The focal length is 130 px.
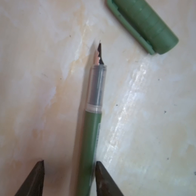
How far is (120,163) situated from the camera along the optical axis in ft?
0.356

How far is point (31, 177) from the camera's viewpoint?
0.070m

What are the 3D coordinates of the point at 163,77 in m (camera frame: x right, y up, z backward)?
(0.048, 0.015, -0.111)

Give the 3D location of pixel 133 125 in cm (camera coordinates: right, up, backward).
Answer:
(2.6, -2.0, -10.9)

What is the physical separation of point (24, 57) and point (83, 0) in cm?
5.8

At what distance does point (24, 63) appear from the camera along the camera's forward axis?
0.083 meters

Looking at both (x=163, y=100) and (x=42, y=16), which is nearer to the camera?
(x=42, y=16)

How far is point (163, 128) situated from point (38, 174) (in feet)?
0.319

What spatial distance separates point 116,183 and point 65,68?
9.4 centimetres

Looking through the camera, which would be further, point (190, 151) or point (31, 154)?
point (190, 151)

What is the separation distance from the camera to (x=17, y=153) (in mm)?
87

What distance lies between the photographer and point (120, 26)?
9.9 cm

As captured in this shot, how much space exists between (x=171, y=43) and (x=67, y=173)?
115mm

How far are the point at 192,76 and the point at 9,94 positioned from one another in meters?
0.140

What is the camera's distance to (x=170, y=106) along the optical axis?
0.115 meters

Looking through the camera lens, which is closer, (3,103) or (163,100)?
(3,103)

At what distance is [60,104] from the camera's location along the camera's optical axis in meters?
0.092

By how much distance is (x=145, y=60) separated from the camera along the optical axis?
0.349 feet

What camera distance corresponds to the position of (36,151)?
0.091 metres

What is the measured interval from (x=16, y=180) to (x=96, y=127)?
7.3 cm

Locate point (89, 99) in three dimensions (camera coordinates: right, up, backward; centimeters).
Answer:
(-0.7, -0.1, -9.5)
